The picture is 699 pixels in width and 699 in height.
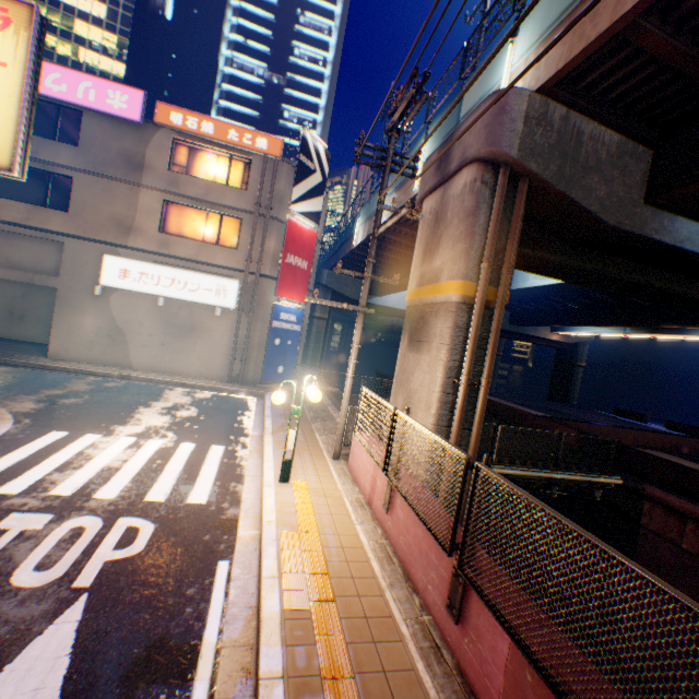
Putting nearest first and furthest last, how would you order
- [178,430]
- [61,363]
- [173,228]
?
1. [178,430]
2. [61,363]
3. [173,228]

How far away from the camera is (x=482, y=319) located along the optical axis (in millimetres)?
8414

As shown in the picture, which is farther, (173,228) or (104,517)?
(173,228)

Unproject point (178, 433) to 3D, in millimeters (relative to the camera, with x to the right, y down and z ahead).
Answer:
(-4921, 2406, 10062)

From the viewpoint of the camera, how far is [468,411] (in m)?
8.51

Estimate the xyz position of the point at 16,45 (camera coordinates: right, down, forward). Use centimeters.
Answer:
(-665, -608, 699)

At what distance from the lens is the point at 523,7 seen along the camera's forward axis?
28.1 ft

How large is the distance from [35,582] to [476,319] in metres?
8.43

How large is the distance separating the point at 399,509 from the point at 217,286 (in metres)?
15.0

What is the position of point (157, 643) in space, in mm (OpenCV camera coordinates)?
(-2036, 3127, 3713)

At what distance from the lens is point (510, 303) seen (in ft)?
111

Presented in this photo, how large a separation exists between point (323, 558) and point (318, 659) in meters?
1.61

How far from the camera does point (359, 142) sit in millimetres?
9172

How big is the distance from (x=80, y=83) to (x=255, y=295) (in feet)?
38.8

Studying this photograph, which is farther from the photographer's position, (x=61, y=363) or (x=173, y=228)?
(x=173, y=228)

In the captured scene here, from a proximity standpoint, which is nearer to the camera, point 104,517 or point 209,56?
point 104,517

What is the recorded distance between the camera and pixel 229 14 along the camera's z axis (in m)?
41.9

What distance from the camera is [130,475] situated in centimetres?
715

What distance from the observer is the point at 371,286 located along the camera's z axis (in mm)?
30469

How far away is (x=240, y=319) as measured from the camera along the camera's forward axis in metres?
17.8

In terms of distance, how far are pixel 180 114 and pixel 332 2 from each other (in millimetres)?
43528

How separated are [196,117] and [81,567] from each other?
62.4 ft

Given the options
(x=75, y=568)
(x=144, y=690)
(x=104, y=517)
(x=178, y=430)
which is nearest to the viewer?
(x=144, y=690)
